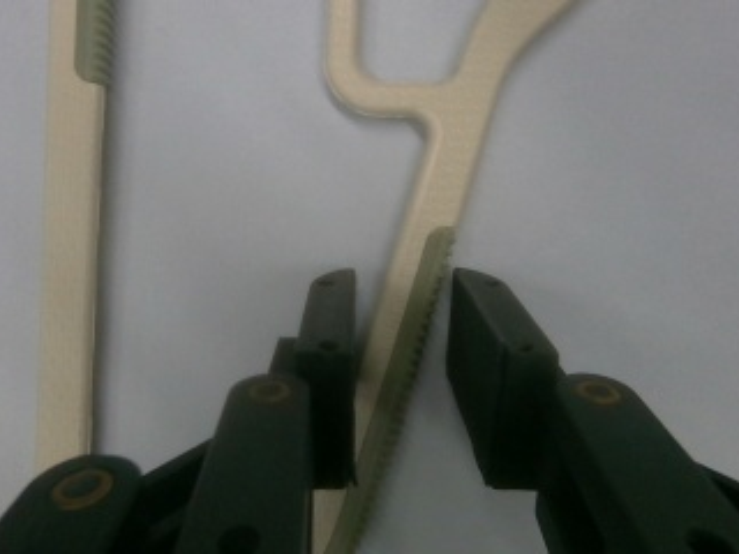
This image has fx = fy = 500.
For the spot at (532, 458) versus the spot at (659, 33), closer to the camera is the spot at (532, 458).
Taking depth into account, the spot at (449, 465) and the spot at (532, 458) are 4.2 cm apart.
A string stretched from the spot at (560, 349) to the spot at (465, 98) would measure 5.8 cm.
